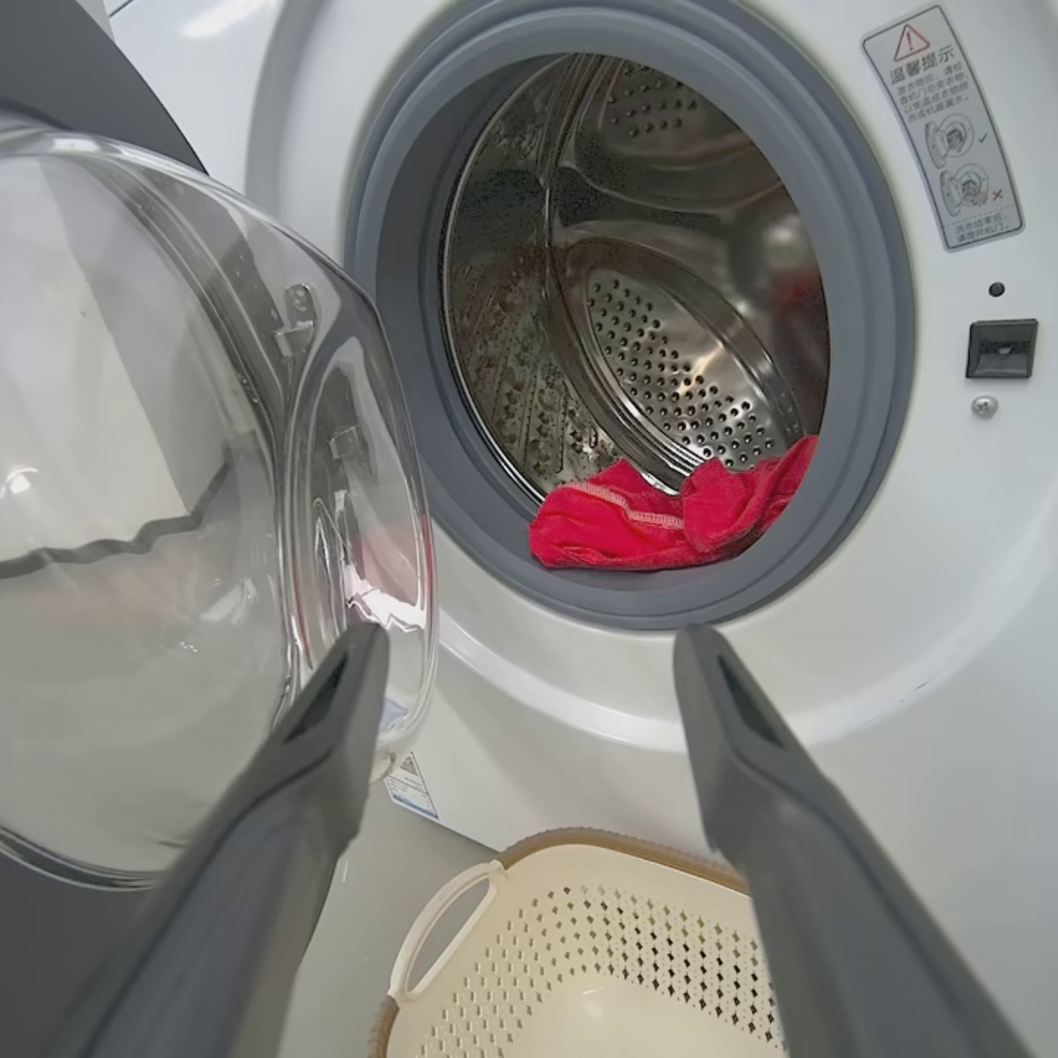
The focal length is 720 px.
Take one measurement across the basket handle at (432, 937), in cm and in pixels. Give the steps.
Real size: about 10.0 cm
Endpoints: (390, 995), (491, 859)
Size in the image = sqrt((491 - 390)^2 + (995 - 859)^2) = 169 px
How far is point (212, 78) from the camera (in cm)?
42.1
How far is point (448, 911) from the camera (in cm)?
45.5
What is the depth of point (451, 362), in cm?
52.3
